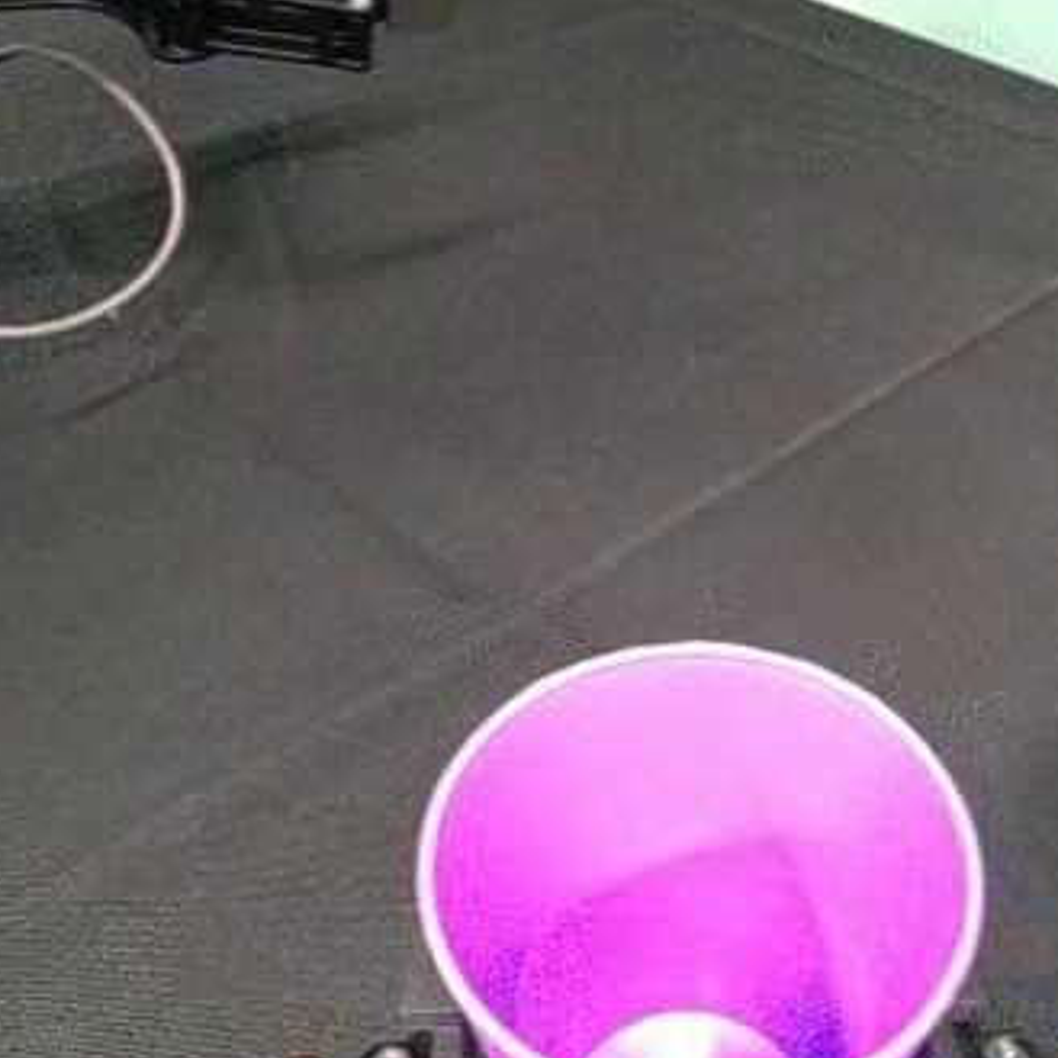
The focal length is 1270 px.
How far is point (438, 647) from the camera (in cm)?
28.3
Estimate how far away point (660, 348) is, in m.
0.370
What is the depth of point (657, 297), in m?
0.391
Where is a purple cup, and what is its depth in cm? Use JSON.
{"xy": [702, 873], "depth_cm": 18.4}
